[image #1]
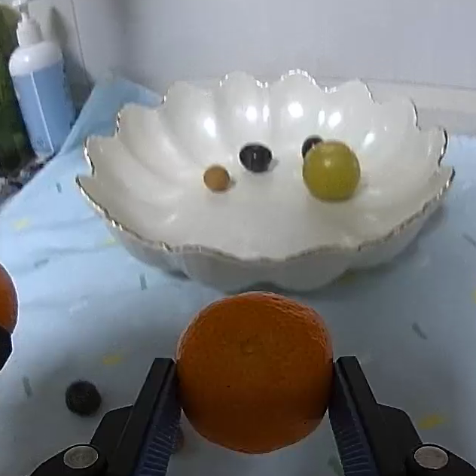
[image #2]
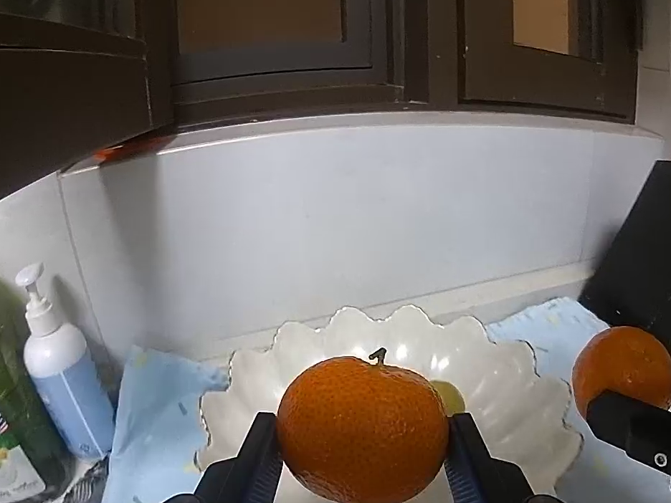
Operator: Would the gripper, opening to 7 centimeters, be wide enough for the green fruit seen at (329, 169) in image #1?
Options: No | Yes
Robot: Yes
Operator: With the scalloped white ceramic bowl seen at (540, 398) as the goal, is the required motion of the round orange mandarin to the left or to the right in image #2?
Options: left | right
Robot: right
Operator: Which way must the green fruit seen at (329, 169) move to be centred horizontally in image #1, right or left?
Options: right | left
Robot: left
